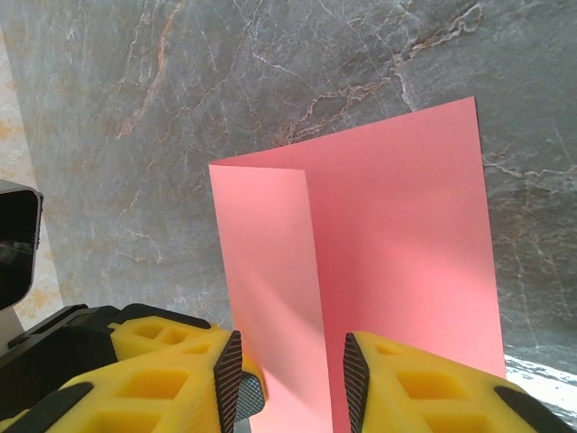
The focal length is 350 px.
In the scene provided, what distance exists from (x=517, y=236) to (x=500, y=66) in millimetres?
46

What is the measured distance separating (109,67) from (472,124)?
26.7cm

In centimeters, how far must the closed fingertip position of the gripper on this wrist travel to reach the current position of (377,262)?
4.8

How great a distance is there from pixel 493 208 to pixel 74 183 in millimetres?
418

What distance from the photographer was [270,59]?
0.149 metres

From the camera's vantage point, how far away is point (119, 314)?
0.487ft

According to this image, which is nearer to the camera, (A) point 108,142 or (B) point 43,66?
(A) point 108,142

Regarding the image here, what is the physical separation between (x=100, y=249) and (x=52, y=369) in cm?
26.2

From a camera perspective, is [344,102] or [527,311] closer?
[527,311]

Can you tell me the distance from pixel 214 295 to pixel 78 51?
25.0cm

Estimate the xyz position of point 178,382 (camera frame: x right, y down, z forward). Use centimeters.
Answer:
(-2.3, 3.4, 7.1)

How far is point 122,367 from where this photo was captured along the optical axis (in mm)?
70

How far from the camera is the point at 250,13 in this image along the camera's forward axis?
152 millimetres

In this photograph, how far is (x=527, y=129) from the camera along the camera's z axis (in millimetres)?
90

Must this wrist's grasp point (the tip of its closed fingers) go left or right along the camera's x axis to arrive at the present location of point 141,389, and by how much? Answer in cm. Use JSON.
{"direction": "left", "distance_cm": 3.1}

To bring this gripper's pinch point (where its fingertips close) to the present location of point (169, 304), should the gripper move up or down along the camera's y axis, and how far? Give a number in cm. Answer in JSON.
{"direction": "down", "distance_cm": 3.5}

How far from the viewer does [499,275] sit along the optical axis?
0.334ft

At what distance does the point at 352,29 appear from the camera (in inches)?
4.70

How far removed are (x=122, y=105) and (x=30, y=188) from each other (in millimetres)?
161

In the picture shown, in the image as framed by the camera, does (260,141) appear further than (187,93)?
No

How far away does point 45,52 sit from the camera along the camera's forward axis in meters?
0.373

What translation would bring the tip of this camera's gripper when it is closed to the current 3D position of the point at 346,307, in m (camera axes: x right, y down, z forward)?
(0.021, 0.002, 0.046)

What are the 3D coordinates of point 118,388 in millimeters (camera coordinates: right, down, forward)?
(-31, 32, 63)

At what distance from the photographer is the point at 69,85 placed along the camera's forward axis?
1.108 feet

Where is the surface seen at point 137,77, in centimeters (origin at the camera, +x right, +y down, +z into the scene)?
(-10.5, -9.2, 23.7)

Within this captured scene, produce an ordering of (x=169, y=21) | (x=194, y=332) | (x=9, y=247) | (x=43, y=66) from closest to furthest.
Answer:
(x=9, y=247), (x=194, y=332), (x=169, y=21), (x=43, y=66)

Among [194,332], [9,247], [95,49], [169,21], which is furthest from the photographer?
[95,49]
